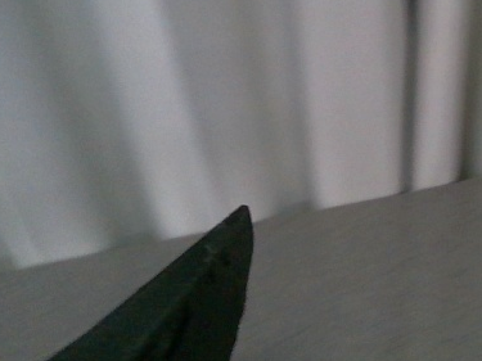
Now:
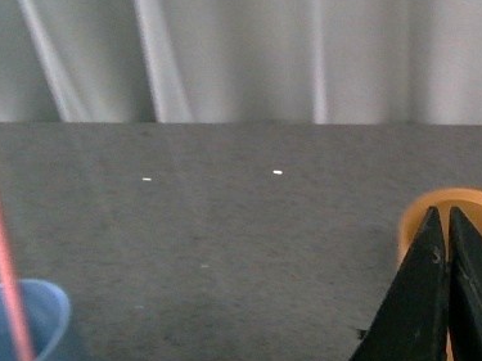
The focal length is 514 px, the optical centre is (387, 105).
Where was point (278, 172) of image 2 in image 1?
out of view
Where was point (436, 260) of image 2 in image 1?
on the gripper
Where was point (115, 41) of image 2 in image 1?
out of view
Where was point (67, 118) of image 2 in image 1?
out of view
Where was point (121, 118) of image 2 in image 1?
out of view
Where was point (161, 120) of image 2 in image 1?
out of view
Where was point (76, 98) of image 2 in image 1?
out of view
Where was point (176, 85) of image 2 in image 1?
out of view
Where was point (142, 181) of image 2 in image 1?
out of view
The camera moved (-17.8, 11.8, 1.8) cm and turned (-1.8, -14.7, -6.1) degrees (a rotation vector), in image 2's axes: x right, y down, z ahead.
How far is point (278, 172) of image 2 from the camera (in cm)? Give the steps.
Same point in image 1: out of view, so can't triangulate
Depth by eye ≈ 57.1 cm
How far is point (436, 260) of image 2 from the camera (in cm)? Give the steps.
Same point in image 1: it moves with the camera, so can't triangulate
Depth by eye ≈ 8.1 cm
